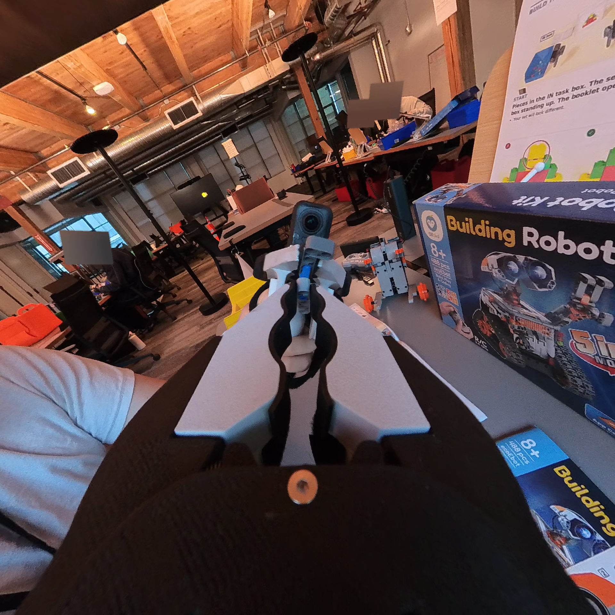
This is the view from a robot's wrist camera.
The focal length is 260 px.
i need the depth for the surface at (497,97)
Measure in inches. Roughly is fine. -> 13in
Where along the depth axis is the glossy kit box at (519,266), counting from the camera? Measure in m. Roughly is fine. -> 0.25m
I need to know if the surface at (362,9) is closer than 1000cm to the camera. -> Yep
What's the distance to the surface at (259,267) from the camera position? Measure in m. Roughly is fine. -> 0.22m
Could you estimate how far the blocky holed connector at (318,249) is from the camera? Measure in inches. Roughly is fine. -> 5in
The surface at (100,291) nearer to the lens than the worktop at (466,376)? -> Nope
